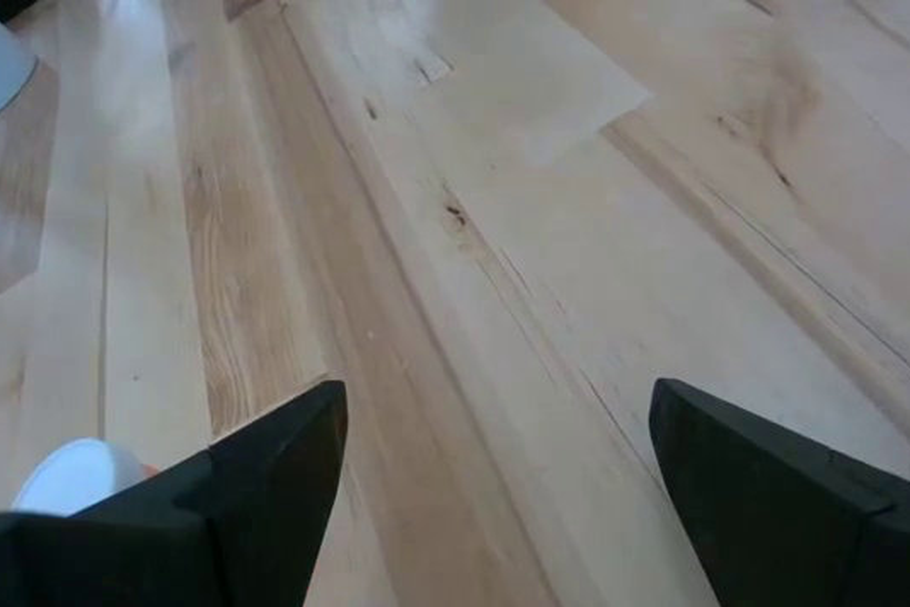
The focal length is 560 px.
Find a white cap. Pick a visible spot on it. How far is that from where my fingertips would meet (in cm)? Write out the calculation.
Where the fingertips would meet: pixel (498, 400), depth ~ 10.9 cm
White cap: pixel (92, 468), depth ~ 10.1 cm
Forward = object depth - fingertip depth = 10.1 - 10.9 = -0.8 cm
Right of the fingertips ~ -7.6 cm
Down from the fingertips ~ 1.1 cm
Distance = sqrt(forward**2 + right**2 + down**2) = sqrt((-0.8)**2 + (-7.6)**2 + 1.1**2) = 7.7 cm
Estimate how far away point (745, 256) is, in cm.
13.8
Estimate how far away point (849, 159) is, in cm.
14.0
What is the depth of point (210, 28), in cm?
33.7
